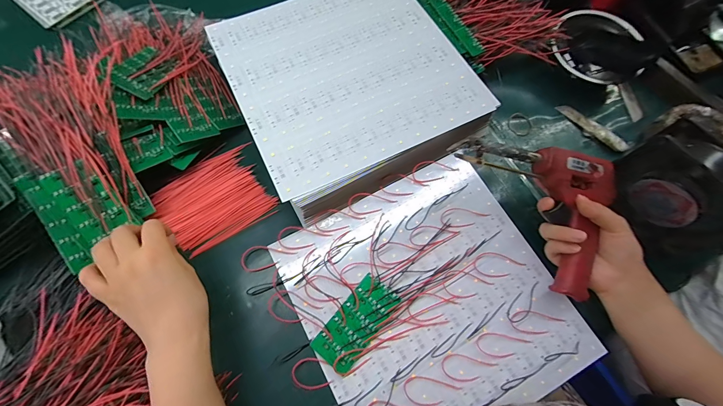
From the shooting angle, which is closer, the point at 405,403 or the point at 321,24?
the point at 405,403

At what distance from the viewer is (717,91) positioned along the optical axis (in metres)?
0.459

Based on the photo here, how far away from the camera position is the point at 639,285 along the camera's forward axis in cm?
33.4

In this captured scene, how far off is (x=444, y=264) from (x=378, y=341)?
115 mm

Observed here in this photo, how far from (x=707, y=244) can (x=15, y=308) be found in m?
0.732

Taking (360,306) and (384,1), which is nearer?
(360,306)

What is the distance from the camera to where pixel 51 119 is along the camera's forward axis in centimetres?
33.9

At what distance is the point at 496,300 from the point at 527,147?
21.4 cm

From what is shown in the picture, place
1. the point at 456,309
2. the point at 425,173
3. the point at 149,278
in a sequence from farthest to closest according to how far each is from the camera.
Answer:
the point at 425,173 → the point at 456,309 → the point at 149,278

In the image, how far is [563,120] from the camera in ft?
1.493

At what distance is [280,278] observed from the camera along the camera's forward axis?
1.214 ft

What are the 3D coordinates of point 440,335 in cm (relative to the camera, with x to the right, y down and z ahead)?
(8.6, 14.5, 35.4)

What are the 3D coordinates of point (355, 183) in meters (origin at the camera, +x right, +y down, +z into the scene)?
(-0.008, -0.023, 0.391)

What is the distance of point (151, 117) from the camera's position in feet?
1.242

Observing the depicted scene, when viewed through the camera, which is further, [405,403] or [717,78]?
[717,78]

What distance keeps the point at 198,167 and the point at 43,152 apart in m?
0.145

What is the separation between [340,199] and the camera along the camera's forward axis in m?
0.389

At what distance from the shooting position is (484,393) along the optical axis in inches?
13.13

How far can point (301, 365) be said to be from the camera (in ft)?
1.104

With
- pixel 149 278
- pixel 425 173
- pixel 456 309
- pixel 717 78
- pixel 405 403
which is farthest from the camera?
pixel 717 78

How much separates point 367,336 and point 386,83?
29.8 centimetres

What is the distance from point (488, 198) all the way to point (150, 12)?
0.577 meters

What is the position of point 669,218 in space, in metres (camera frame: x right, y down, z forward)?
(0.331, 0.017, 0.348)
